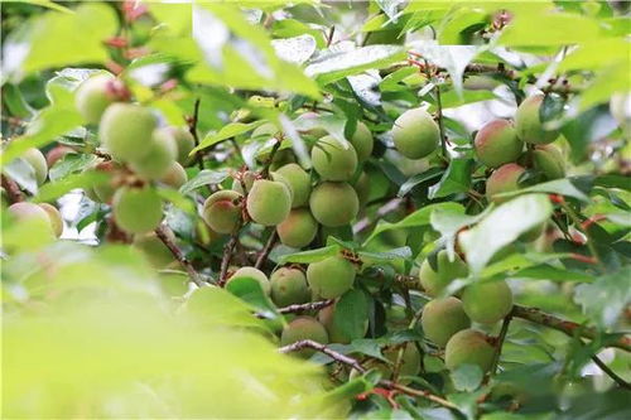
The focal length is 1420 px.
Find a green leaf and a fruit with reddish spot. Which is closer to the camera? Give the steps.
Green leaf: pixel (504, 227), depth ~ 78.3 cm
Fruit with reddish spot: pixel (415, 134), depth ~ 110.5 cm
Comparison: 78.3 < 110.5
Answer: green leaf
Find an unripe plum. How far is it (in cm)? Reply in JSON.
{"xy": [128, 131], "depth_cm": 76.3}
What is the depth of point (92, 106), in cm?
77.8
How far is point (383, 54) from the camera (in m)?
0.942
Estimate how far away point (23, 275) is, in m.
0.777
